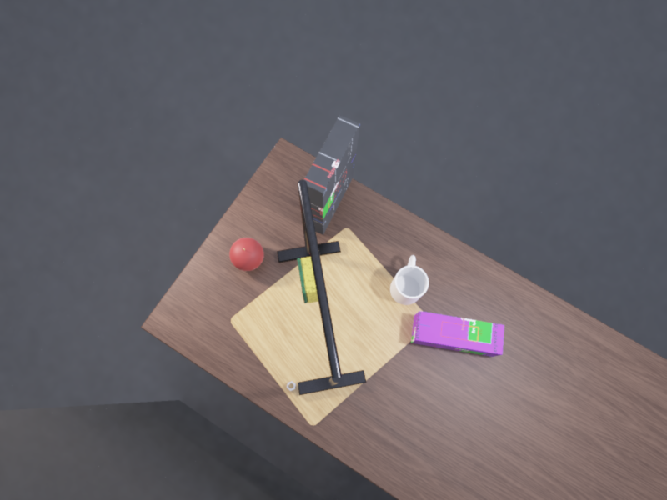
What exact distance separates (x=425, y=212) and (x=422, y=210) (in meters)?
0.02

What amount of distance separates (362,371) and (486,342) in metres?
0.30

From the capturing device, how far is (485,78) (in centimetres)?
237.2

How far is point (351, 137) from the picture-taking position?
1023 mm

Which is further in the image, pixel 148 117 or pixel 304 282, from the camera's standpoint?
pixel 148 117

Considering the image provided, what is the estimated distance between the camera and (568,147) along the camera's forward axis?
2.27 metres

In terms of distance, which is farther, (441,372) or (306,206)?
(441,372)

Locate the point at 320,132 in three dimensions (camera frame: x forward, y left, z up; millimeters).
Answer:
(2268, 61, 553)

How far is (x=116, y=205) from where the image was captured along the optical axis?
2.14m

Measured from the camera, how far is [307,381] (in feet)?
3.71

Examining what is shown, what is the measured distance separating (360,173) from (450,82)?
668mm

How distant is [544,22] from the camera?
2.48 metres

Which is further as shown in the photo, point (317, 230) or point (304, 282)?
point (317, 230)

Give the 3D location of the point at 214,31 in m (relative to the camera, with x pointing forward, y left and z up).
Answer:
(2.418, 0.598, 1.101)

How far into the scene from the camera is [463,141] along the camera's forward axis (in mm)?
2272

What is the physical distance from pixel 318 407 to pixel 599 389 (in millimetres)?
676

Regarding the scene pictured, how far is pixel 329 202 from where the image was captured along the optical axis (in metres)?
1.11
